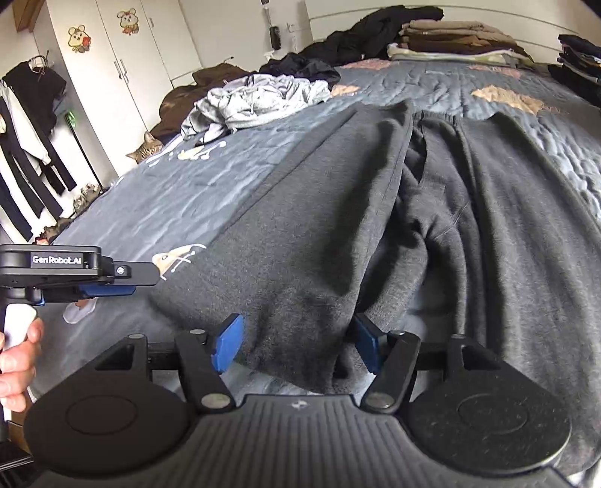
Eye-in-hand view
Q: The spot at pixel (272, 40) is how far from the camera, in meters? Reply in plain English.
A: The distance between the lens and the spot at pixel (272, 40) is 1.550 m.
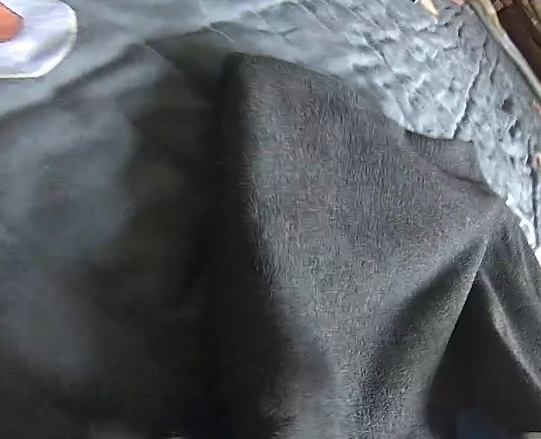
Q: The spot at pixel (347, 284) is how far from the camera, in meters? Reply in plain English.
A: The distance between the lens and the spot at pixel (347, 284) is 0.187 m.
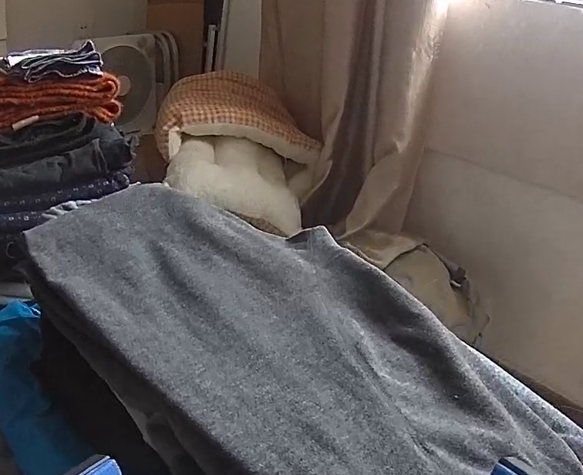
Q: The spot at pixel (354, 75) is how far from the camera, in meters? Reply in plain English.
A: The distance between the lens and the spot at pixel (354, 75) is 1.277 m.
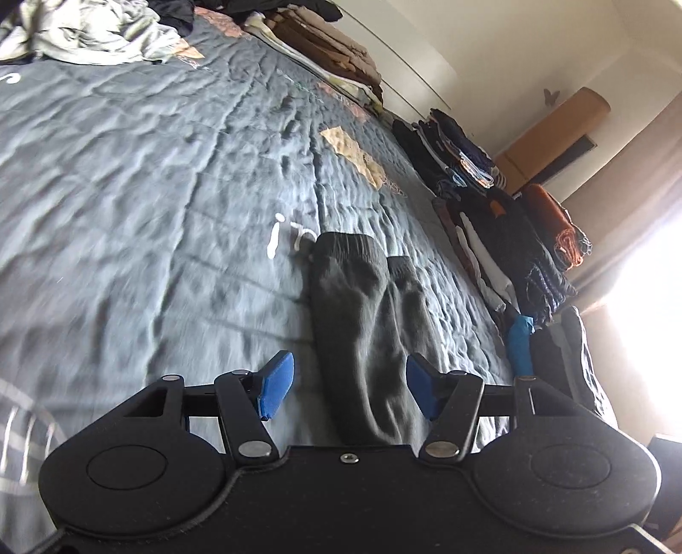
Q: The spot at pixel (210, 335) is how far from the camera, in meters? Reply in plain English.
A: The distance between the lens and the spot at pixel (210, 335) is 0.211 m.
